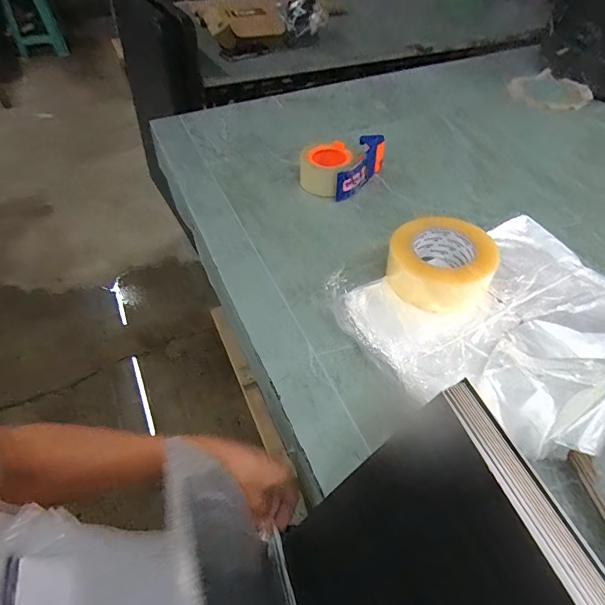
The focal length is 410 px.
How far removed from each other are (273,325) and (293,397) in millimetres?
103

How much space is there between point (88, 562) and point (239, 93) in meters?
1.632

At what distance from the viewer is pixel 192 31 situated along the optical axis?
1.624 m

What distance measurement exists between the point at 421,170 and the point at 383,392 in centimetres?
49.1

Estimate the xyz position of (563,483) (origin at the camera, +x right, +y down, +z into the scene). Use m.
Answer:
(0.262, 0.182, 0.407)

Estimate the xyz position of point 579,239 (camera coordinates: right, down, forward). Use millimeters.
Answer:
(446, -101, 656)

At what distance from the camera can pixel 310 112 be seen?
1014 millimetres

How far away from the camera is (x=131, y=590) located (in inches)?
9.69

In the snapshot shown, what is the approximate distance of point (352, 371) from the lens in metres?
0.492

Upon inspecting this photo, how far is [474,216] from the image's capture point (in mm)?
656

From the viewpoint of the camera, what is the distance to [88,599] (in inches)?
8.58

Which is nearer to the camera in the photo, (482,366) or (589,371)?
(589,371)

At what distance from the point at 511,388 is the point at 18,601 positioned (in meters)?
0.421

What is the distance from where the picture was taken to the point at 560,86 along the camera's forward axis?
1033mm

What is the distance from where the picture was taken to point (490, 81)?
1.046 meters

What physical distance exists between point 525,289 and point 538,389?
0.179m

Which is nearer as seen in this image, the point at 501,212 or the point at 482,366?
the point at 482,366

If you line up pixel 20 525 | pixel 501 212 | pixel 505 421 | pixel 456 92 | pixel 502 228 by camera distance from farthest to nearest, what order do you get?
1. pixel 456 92
2. pixel 501 212
3. pixel 502 228
4. pixel 505 421
5. pixel 20 525

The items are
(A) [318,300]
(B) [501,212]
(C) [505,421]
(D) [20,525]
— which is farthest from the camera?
(B) [501,212]

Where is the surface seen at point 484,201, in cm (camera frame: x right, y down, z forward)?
(32.1, -17.7, 71.6)

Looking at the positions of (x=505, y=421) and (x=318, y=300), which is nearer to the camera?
(x=505, y=421)

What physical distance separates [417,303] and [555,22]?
998mm

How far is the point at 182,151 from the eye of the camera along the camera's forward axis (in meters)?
0.843
